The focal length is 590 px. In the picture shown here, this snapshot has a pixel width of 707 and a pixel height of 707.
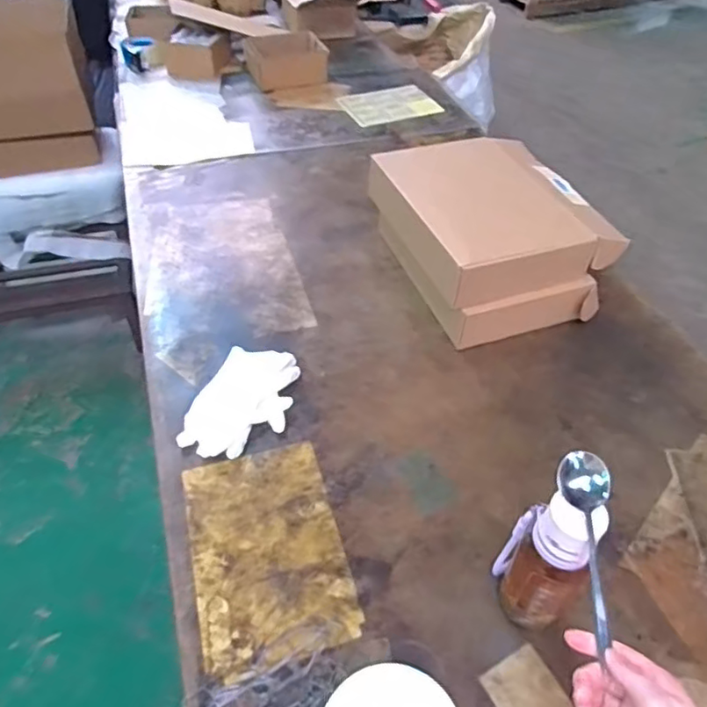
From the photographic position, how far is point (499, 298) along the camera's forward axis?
0.925 m

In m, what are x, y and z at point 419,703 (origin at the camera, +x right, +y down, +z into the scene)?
(0.064, 0.332, 0.573)

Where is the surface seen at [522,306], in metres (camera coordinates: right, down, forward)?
(0.279, -0.079, 0.954)

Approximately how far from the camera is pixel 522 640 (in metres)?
0.679

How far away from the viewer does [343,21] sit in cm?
184.7

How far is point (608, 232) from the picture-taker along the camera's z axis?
0.946m

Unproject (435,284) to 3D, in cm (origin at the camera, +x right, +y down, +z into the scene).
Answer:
(13.4, -11.4, 94.3)

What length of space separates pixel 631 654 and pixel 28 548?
5.022 ft

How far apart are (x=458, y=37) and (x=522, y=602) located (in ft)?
7.778

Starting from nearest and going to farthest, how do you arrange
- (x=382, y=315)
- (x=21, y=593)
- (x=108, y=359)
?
(x=382, y=315), (x=21, y=593), (x=108, y=359)

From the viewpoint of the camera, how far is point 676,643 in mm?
664

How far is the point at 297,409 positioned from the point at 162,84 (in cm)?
120.2

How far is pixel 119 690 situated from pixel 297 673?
90.4 centimetres

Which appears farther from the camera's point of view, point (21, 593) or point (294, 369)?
point (21, 593)

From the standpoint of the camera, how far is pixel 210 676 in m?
0.647

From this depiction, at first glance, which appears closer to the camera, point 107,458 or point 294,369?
point 294,369

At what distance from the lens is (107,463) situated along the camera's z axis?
5.722 ft

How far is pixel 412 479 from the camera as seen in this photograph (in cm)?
81.1

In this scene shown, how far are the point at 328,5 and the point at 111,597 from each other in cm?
180.5

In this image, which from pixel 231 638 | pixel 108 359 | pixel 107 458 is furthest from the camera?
pixel 108 359

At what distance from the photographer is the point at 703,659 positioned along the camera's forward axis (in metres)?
0.654

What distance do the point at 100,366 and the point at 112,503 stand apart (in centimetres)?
50.0

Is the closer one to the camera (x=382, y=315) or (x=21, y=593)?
(x=382, y=315)
